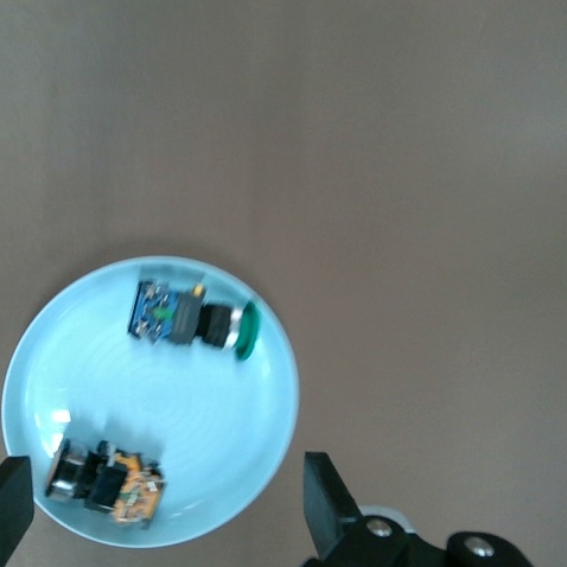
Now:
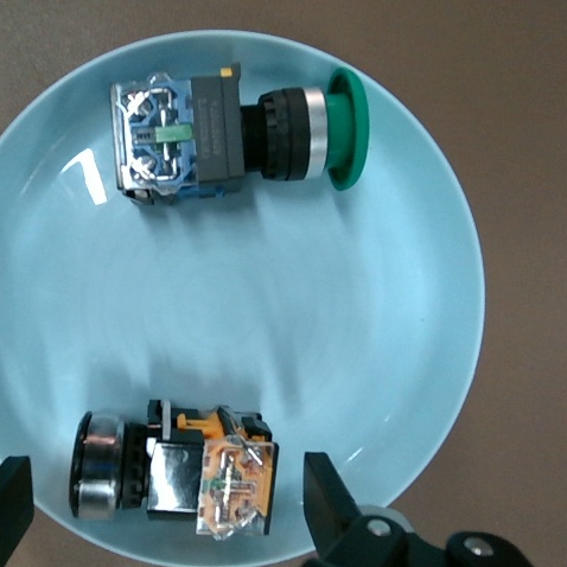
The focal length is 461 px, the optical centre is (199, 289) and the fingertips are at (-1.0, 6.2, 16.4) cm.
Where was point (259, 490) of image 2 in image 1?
[150, 504]
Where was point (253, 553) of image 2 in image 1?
[134, 539]
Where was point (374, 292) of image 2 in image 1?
[240, 413]
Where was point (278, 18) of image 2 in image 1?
[232, 260]
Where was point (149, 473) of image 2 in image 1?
[94, 482]
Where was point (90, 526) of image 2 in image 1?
[52, 504]
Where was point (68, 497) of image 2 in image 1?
[46, 485]
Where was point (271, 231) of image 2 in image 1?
[196, 367]
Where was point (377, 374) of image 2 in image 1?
[229, 455]
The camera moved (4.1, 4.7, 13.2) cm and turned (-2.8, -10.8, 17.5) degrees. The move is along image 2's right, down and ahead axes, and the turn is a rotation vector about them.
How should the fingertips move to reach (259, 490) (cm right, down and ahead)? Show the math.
In image 1: (150, 504)
Lens distortion: small
With the camera's turn undone = (150, 504) rotated by (2.8, 10.8, -17.5) degrees = (299, 471)
Shift in x = 299 − 259 = 40 px
Pixels from centre = 299 − 199 = 100 px
Depth = (focal length × move right − pixels from centre × move ahead) ÷ shift = (461 × 4.1 − 100 × 13.2) ÷ 40 = (1890.1 − 1320) ÷ 40 = 570.1 ÷ 40 = 14.3 cm
Right of the camera = (x − centre x) × depth ÷ focal length = (259 − 199) × 14.3 ÷ 461 = 1.9 cm
Down from the camera = (y − centre y) × depth ÷ focal length = (490 − 289) × 14.3 ÷ 461 = 6.2 cm
From the fingertips = (right, down, depth) − fingertips = (1.9, 6.2, 14.3) − (-1.0, 6.2, 16.4) = (2.9, 0.0, -2.1) cm
Would closing now pinch that exact spot? maybe
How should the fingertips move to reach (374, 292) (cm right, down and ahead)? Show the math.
In image 1: (240, 413)
Lens distortion: small
With the camera's turn undone = (240, 413) rotated by (2.8, 10.8, -17.5) degrees = (362, 362)
Shift in y = 362 − 292 = 70 px
Pixels from centre = 362 − 289 = 73 px
Depth = (focal length × move down − pixels from centre × move ahead) ÷ shift = (461 × 4.7 − 73 × 13.2) ÷ 70 = (2166.7 − 963.6) ÷ 70 = 1203.1 ÷ 70 = 17.2 cm
Right of the camera = (x − centre x) × depth ÷ focal length = (374 − 199) × 17.2 ÷ 461 = 6.5 cm
Down from the camera = (y − centre y) × depth ÷ focal length = (292 − 289) × 17.2 ÷ 461 = 0.1 cm
From the fingertips = (right, down, depth) − fingertips = (6.5, 0.1, 17.2) − (-1.0, 6.2, 16.4) = (7.5, -6.1, 0.8) cm
Would closing now pinch that exact spot? no
